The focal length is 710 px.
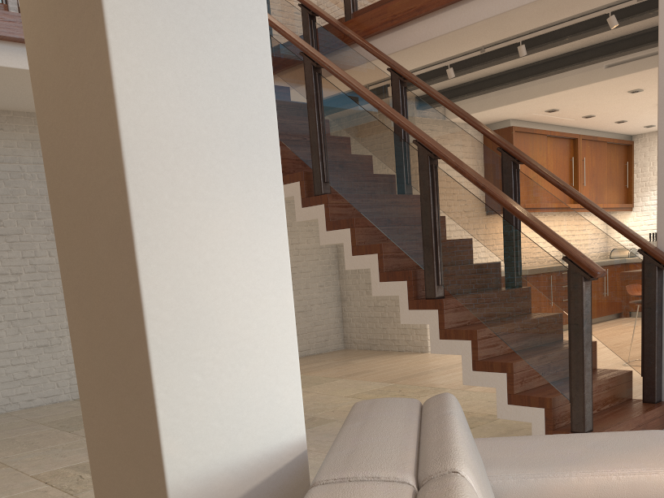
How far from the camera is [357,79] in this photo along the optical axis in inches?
248

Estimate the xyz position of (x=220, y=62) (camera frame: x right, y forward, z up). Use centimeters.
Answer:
(-27, 185, 44)

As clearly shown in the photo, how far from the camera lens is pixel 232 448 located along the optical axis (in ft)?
5.82

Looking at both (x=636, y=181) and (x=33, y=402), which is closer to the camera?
(x=33, y=402)

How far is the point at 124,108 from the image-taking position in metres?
1.67

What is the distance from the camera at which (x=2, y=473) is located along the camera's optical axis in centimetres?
454

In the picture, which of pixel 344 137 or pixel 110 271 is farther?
pixel 344 137

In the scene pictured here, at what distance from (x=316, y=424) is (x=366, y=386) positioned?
158 cm

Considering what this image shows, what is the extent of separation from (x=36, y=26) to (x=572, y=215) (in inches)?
148

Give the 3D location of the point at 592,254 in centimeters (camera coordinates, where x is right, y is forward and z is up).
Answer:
(172, 474, -4)

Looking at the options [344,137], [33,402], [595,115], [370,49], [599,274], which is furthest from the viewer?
[595,115]

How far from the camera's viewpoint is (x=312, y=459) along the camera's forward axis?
427cm

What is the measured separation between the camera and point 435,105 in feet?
28.6

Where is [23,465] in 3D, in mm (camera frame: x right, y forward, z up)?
(-2120, 4714, -1461)

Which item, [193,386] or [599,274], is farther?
[599,274]

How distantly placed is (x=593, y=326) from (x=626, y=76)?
384 cm

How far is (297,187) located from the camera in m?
5.48

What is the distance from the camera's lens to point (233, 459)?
1.77 m

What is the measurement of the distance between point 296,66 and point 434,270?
1930 mm

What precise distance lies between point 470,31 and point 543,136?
174 inches

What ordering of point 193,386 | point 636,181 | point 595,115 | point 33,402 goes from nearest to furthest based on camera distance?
point 193,386 < point 33,402 < point 595,115 < point 636,181

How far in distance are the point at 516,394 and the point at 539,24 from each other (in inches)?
123

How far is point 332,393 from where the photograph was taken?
257 inches
